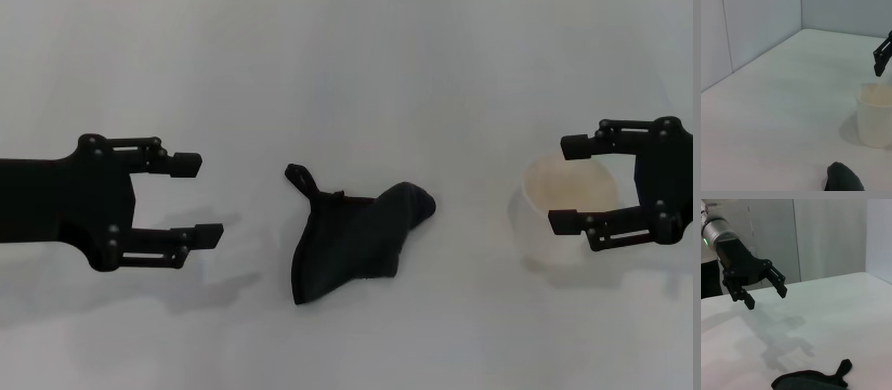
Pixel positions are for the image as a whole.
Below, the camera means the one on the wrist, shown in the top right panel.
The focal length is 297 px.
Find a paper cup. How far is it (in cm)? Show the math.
Position in the image: (879, 115)
Edge pixels: (869, 146), (884, 84)
Span in the image = sqrt((884 - 869)^2 + (146 - 84)^2) = 64 px
Physical span: about 9.9 cm
Depth = focal length * physical span / span in the image = 297 * 9.9 / 64 = 45.9 cm
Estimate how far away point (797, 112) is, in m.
0.546
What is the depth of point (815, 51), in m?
0.823
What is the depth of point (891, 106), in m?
0.418
